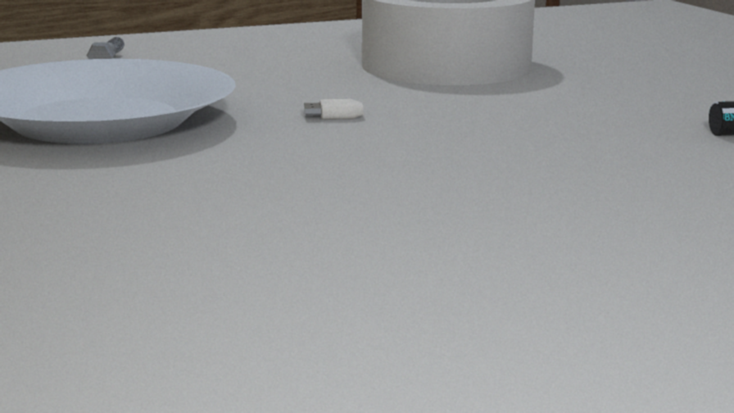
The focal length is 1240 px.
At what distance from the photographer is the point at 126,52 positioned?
0.859m

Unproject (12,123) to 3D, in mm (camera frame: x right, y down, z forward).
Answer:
(-179, -42, 626)

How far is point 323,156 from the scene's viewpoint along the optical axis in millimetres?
618

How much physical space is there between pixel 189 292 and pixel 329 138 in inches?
8.53

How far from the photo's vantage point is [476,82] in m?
0.772

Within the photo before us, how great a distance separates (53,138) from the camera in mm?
633

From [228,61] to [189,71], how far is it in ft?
0.380

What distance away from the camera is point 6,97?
26.99 inches

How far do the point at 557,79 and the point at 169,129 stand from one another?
26.4 centimetres

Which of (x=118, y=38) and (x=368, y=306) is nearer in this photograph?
(x=368, y=306)

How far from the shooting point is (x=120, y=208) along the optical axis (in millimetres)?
537

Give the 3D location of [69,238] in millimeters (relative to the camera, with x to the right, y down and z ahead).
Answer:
(-120, 13, 500)

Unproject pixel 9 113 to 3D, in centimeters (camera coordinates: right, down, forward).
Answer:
(-19.3, -5.0, 66.7)

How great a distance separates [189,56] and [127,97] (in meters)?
0.139

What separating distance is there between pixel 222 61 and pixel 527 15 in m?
0.206

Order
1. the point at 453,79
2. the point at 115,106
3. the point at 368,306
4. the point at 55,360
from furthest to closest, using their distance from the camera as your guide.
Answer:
1. the point at 453,79
2. the point at 115,106
3. the point at 368,306
4. the point at 55,360

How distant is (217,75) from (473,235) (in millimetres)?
250

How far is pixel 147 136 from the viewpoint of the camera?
0.647m

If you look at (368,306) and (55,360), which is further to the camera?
(368,306)

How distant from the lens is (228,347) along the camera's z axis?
0.404 metres

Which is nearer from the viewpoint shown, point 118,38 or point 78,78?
point 78,78

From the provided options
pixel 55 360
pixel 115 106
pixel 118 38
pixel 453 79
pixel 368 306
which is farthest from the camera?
pixel 118 38

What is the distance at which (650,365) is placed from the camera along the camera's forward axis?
1.290ft
